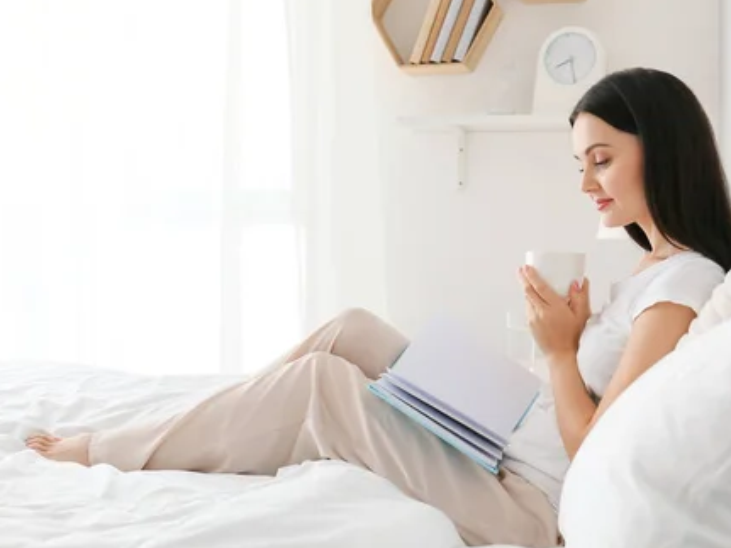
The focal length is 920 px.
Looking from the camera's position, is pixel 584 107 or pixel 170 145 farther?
pixel 170 145

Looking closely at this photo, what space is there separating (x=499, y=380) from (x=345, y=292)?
54.4 inches

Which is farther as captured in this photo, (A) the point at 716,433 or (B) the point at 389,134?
(B) the point at 389,134

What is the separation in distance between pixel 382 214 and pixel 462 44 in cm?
54

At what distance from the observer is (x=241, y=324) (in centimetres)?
278

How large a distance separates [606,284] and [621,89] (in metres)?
1.31

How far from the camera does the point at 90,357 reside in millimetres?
2873

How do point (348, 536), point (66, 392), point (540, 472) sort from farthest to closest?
point (66, 392)
point (540, 472)
point (348, 536)

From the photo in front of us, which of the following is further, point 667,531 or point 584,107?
point 584,107

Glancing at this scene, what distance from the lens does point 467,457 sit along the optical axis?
4.14ft

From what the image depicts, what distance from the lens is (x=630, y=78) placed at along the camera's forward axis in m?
1.36

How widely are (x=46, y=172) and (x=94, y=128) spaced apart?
203 millimetres

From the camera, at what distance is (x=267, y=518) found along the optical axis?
883mm

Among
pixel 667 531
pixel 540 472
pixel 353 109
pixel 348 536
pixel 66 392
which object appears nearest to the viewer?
pixel 667 531

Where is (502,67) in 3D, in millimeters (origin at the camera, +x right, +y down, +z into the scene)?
(399, -602, 2662)

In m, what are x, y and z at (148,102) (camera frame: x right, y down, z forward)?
(-0.66, -0.52, 2.85)

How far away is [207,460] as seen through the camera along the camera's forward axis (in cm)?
133

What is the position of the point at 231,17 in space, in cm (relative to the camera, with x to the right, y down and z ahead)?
(-39, -76, 274)

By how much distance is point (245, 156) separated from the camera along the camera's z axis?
279 cm

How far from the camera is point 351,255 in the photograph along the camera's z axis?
274 cm

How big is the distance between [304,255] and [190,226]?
38cm

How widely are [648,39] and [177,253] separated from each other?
153 centimetres

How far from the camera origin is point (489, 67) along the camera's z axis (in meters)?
2.67
